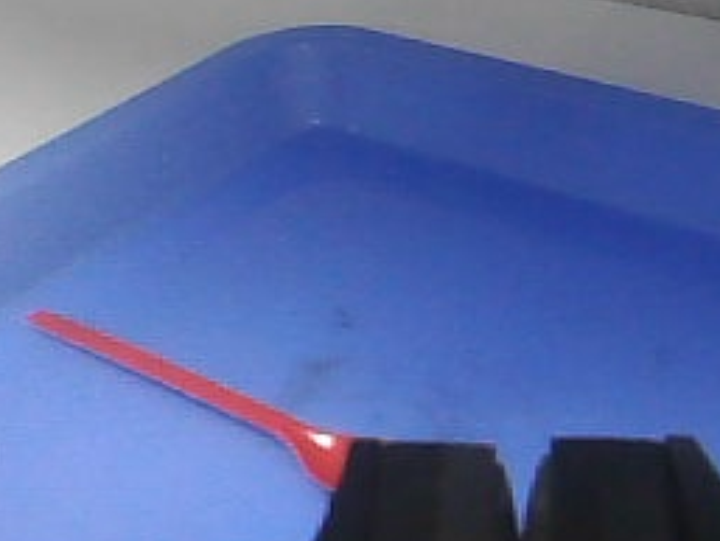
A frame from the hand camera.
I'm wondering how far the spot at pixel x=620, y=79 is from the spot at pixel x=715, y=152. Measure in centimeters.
10.6 centimeters
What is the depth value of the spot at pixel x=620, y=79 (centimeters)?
49.7 centimeters
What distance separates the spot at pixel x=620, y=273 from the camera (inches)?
15.4 inches
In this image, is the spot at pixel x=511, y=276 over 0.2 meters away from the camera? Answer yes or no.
yes
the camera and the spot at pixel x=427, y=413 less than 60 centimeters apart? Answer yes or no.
yes
